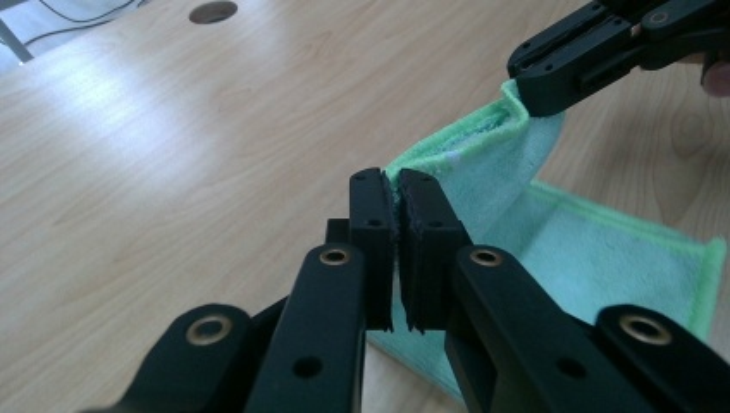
Using depth, how far is pixel (393, 105) from pixel (639, 296)? Don't use digits.

eighteen centimetres

Using depth, how far is pixel (309, 245) from pixel (469, 210)? Don't use digits.

ten centimetres

Using depth, how far is pixel (433, 148) from pixel (460, 346)? Don't use digits.

six centimetres

whether pixel (433, 148) is farther from the viewer than pixel (639, 296)

no

camera to pixel (295, 274) distance pls
Don't use digits.

nineteen centimetres

For pixel (309, 245) and pixel (469, 210), which is farther from the camera?

pixel (309, 245)

